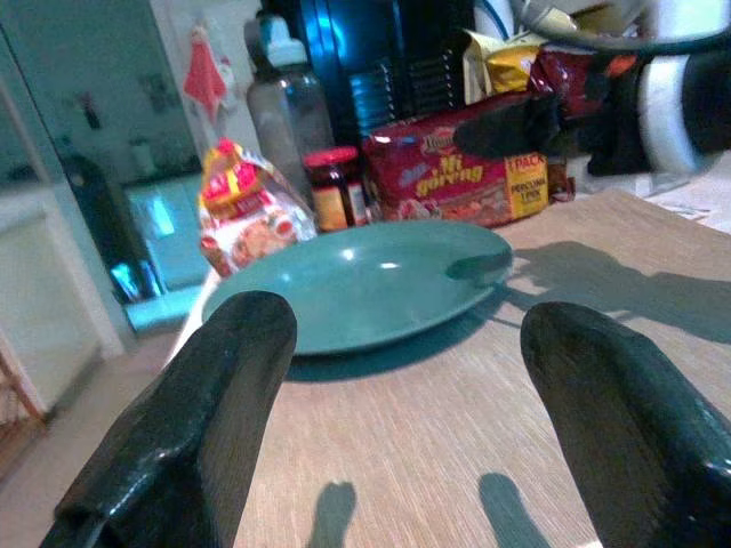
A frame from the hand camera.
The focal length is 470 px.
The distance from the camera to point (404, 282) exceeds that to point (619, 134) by 16.4 centimetres.
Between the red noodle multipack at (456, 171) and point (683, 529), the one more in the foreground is point (683, 529).
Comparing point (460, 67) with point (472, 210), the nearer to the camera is point (472, 210).
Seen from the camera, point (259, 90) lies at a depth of 51.8 centimetres.
